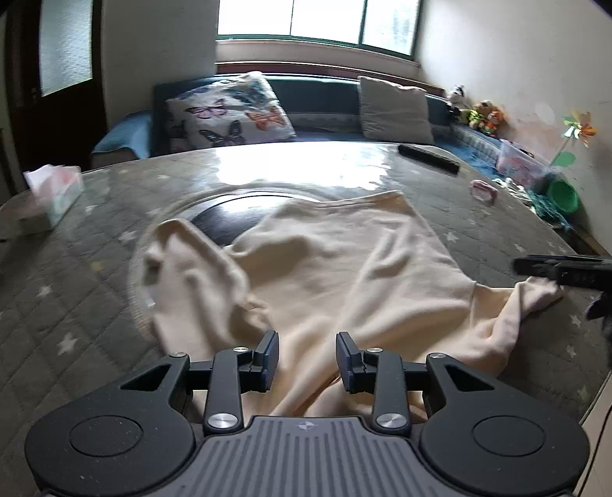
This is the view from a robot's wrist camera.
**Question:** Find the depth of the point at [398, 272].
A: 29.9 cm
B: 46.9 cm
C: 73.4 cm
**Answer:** A

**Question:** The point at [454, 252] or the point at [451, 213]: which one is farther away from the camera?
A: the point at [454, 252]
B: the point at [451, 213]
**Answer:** B

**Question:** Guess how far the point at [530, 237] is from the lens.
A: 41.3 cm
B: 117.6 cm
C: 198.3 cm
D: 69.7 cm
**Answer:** A

